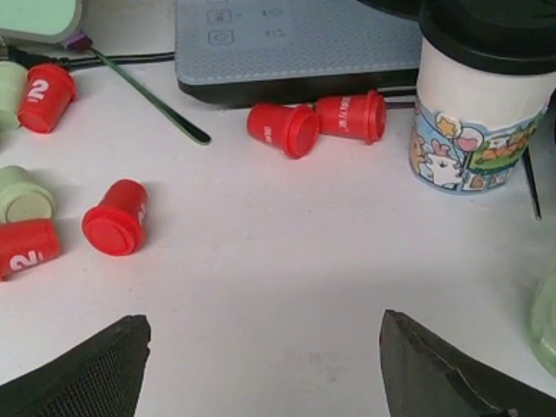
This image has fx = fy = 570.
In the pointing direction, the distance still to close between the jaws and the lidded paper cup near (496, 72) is 173 millimetres.
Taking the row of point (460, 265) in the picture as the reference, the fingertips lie below it.
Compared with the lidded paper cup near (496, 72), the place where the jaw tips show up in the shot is lower.
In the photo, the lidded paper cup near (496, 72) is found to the right of the gripper.
